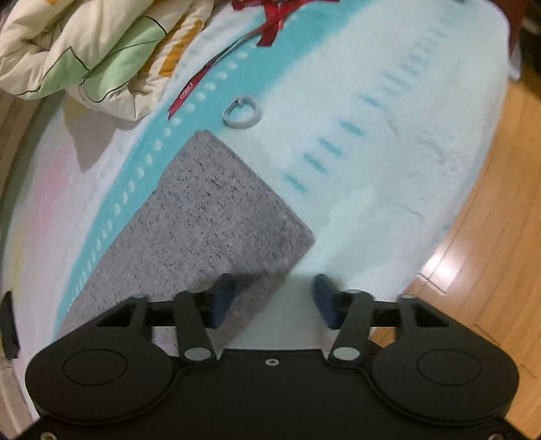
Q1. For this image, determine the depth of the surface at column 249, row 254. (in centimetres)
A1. 18.2 cm.

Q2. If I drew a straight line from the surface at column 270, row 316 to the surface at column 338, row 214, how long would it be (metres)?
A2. 0.087 m.

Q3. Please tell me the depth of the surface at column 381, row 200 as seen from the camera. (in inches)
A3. 6.3 in.

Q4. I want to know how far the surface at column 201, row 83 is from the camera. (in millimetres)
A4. 245 mm.

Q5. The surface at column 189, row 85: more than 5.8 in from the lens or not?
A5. Yes.

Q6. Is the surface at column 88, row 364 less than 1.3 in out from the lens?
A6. No.

